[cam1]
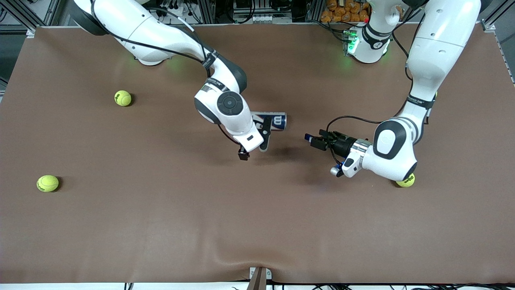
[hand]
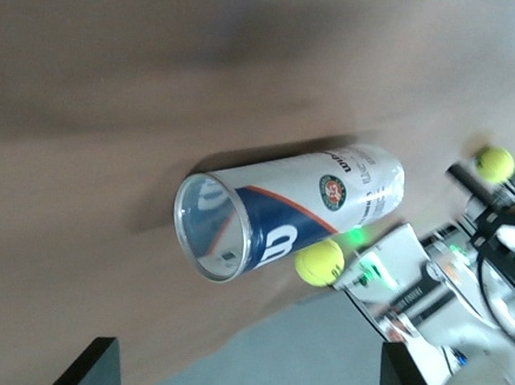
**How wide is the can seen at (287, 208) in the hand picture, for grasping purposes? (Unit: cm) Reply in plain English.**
The can seen at (287, 208) in the hand picture: about 8.3 cm.

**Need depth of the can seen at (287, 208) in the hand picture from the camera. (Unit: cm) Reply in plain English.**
31.2 cm or so.

